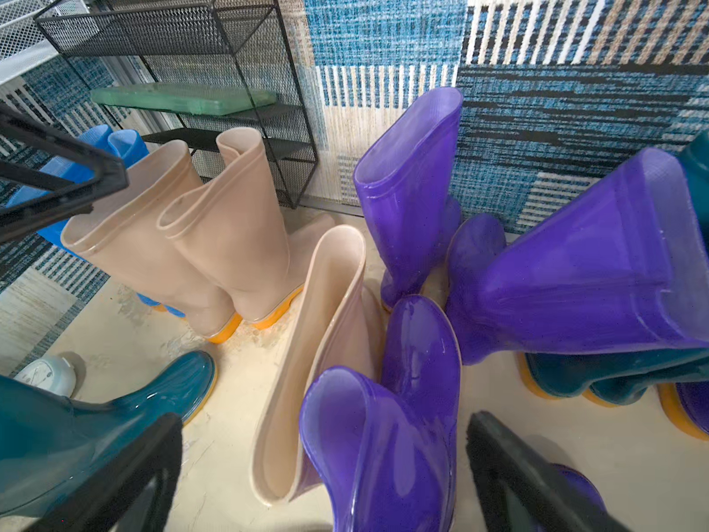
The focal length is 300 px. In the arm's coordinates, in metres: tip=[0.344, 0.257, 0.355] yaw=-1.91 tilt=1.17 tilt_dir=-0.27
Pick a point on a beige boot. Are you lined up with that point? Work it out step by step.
Beige boot: at (337, 331)
Going straight down, the gripper lands at: (375, 505)
Error right in the image ≈ -0.007 m
Error up in the image ≈ 0.076 m
Image right, in the arm's axes = (cos(yaw), sin(yaw)) = (cos(-1.91), sin(-1.91)) = (-0.333, -0.943)
Image up, in the arm's axes = (-sin(yaw), cos(yaw)) = (0.943, -0.333)
Move = error right × image right + error up × image up = -0.007 × (-0.333, -0.943) + 0.076 × (0.943, -0.333) = (0.074, -0.019) m
New position = tip + move = (0.344, 0.257) + (0.074, -0.019) = (0.418, 0.238) m
Distance to move = √(0.074² + (-0.019)²) = 0.076 m
Lined up (within 0.02 m)? 0.076 ≥ 0.02, so no
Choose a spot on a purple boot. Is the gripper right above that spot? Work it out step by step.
Purple boot: at (403, 172)
Going straight down, the gripper lands at: (375, 505)
Error right in the image ≈ 0.059 m
Error up in the image ≈ 0.219 m
Image right, in the arm's axes = (cos(yaw), sin(yaw)) = (cos(-1.91), sin(-1.91)) = (-0.333, -0.943)
Image up, in the arm's axes = (-sin(yaw), cos(yaw)) = (0.943, -0.333)
Move = error right × image right + error up × image up = 0.059 × (-0.333, -0.943) + 0.219 × (0.943, -0.333) = (0.187, -0.129) m
New position = tip + move = (0.344, 0.257) + (0.187, -0.129) = (0.531, 0.128) m
Distance to move = √(0.187² + (-0.129)²) = 0.227 m
Lined up (within 0.02 m)? 0.227 ≥ 0.02, so no
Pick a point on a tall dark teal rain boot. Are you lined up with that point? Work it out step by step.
Tall dark teal rain boot: at (4, 446)
Going straight down, the gripper lands at: (375, 505)
Error right in the image ≈ -0.324 m
Error up in the image ≈ 0.031 m
Image right, in the arm's axes = (cos(yaw), sin(yaw)) = (cos(-1.91), sin(-1.91)) = (-0.333, -0.943)
Image up, in the arm's axes = (-sin(yaw), cos(yaw)) = (0.943, -0.333)
Move = error right × image right + error up × image up = -0.324 × (-0.333, -0.943) + 0.031 × (0.943, -0.333) = (0.137, 0.295) m
New position = tip + move = (0.344, 0.257) + (0.137, 0.295) = (0.481, 0.552) m
Distance to move = √(0.137² + 0.295²) = 0.325 m
Lined up (within 0.02 m)? 0.325 ≥ 0.02, so no
